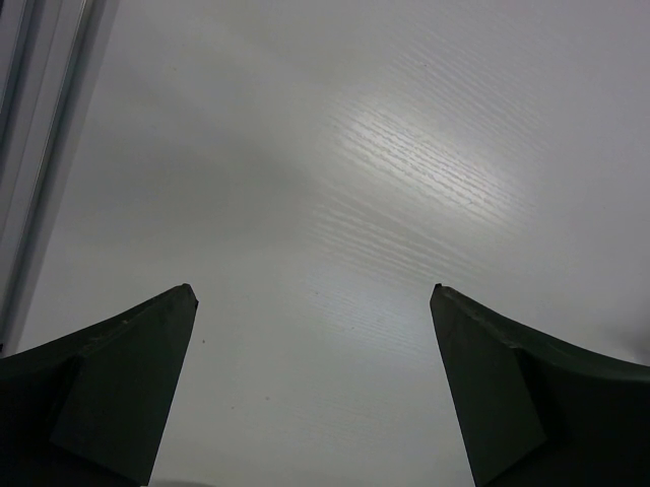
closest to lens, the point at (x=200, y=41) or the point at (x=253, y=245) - the point at (x=200, y=41)
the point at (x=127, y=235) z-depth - 0.240 m
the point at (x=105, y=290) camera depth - 0.250 m
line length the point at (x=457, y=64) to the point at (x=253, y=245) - 0.165 m
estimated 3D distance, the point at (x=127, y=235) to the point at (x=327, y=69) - 0.154 m
